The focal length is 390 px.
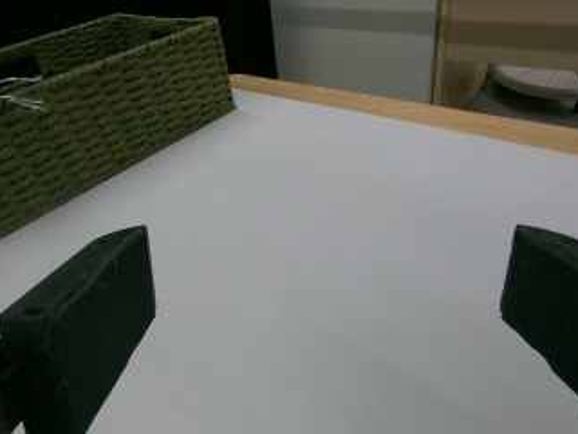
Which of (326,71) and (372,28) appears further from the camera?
(326,71)

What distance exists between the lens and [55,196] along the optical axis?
415 millimetres

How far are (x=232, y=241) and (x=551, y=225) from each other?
0.833 ft

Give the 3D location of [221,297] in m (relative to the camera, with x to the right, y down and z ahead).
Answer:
(-0.050, 0.059, 0.291)

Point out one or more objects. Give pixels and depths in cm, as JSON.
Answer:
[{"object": "white counter", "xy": [344, 225], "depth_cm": 33.4}, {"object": "green woven basket", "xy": [80, 116], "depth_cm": 41.1}]

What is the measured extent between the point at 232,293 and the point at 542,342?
23.1cm

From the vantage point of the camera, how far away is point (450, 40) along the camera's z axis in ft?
4.466

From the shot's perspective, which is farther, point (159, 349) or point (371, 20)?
point (371, 20)

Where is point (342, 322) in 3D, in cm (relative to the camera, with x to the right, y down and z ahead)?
(3.5, 6.9, 25.7)

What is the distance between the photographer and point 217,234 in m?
0.349

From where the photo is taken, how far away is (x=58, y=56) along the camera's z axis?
0.598m

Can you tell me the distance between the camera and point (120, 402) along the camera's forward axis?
9.26 inches

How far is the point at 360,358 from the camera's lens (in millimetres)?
236

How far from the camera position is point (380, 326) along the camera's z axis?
0.251 meters

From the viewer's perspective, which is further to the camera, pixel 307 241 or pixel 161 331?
pixel 307 241

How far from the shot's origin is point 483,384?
21.3cm

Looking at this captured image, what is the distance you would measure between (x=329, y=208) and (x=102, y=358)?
292mm

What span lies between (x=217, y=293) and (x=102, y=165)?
0.246 m
